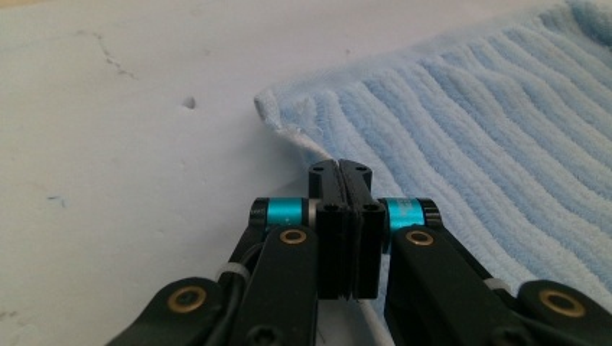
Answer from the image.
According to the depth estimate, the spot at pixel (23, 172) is 10.8 cm from the camera.
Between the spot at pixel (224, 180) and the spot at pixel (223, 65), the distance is 6.3 cm.
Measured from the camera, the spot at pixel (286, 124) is 13.1 cm away.
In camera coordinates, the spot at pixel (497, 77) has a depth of 17.0 cm.
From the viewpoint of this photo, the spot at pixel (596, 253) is 12.1 cm away.
